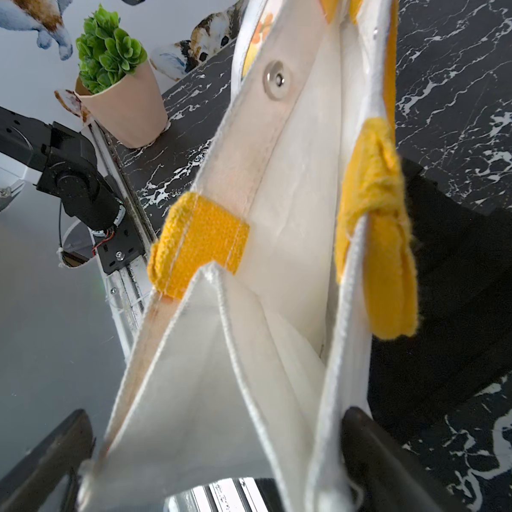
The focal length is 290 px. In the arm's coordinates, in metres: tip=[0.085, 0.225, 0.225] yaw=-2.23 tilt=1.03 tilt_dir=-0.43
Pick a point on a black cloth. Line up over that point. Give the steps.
Black cloth: at (503, 294)
Going straight down, the gripper lands at: (297, 433)
Error right in the image: about 0.195 m
Error up in the image: about 0.102 m
Image right, in the arm's axes = (cos(yaw), sin(yaw)) = (cos(-2.23), sin(-2.23)) = (-0.612, -0.790)
Image up, in the arm's axes = (-sin(yaw), cos(yaw)) = (0.790, -0.612)
Move = error right * image right + error up * image up = 0.195 * (-0.612, -0.790) + 0.102 * (0.790, -0.612) = (-0.039, -0.216) m
Target = tip + move = (0.085, 0.225) + (-0.039, -0.216) = (0.046, 0.009) m
Distance to move = sqrt((-0.039)^2 + (-0.216)^2) = 0.219 m
Lined up before the move (within 0.02 m)? 0.219 >= 0.02, so no
